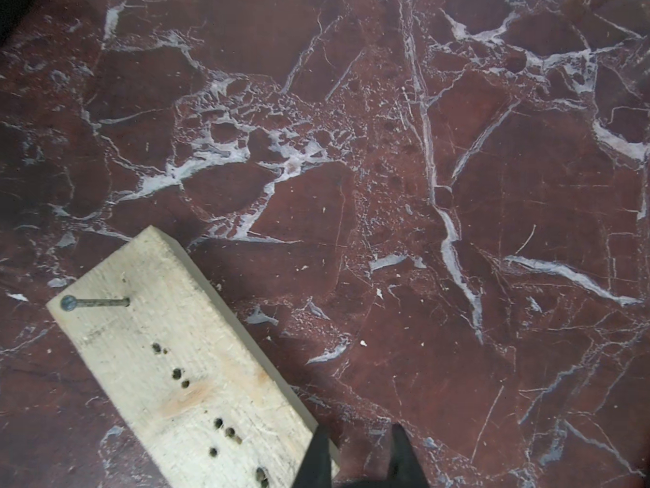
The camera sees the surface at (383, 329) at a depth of 26.2cm.
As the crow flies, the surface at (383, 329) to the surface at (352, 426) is 7.3cm.
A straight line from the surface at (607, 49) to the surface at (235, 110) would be 40.3cm long.
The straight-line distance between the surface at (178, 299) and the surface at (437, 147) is 25.0cm.
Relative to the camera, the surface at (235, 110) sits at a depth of 31.4cm.
